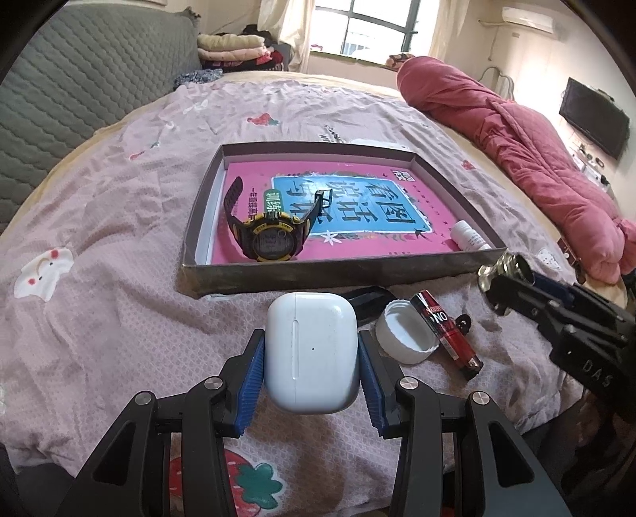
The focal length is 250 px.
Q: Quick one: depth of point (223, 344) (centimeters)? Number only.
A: 14.8
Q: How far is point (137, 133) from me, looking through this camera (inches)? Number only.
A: 14.4
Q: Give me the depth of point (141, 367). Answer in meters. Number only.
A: 0.121
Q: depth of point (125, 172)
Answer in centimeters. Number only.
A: 25.9
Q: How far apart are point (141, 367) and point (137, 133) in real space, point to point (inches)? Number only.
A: 20.3
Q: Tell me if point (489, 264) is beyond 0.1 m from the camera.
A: Yes
